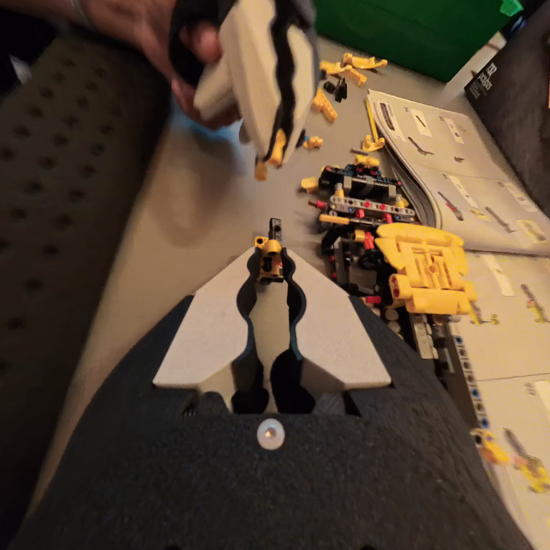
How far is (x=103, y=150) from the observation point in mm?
173

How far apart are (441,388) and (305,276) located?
0.205 feet

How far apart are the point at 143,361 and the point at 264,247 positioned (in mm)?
92

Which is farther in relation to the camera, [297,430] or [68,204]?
[68,204]

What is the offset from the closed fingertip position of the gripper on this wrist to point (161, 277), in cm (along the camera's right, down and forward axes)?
(-8.2, 1.7, 1.8)

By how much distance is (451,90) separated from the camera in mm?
409

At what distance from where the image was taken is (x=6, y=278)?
12.9cm

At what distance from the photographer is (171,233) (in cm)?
18.4

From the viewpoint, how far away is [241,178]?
8.75 inches

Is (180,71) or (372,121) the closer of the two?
(180,71)

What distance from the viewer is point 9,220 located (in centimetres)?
14.0

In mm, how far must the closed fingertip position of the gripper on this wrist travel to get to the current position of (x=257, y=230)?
60

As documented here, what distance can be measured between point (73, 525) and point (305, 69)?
21.0 cm

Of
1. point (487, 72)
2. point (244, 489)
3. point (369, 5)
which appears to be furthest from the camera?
point (487, 72)

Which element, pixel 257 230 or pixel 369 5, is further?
pixel 369 5

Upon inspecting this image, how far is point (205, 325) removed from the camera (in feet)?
0.267

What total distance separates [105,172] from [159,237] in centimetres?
5.7

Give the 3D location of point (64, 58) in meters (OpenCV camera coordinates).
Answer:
(-0.178, -0.183, 0.194)

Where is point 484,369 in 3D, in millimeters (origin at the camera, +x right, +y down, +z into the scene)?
(182, 82, 200)

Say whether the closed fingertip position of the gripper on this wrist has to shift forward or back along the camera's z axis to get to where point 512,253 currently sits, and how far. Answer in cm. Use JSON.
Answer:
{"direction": "forward", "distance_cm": 10.9}

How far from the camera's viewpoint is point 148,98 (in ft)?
0.674

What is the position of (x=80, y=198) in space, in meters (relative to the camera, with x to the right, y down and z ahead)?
(-0.131, -0.051, 0.155)

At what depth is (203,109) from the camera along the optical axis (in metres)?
0.145

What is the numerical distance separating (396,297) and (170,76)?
0.252 metres

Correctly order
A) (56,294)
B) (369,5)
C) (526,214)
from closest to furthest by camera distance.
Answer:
(56,294), (526,214), (369,5)

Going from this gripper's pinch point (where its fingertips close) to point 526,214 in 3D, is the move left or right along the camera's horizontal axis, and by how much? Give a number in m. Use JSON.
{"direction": "right", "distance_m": 0.310}

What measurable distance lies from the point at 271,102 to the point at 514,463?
11.73 inches
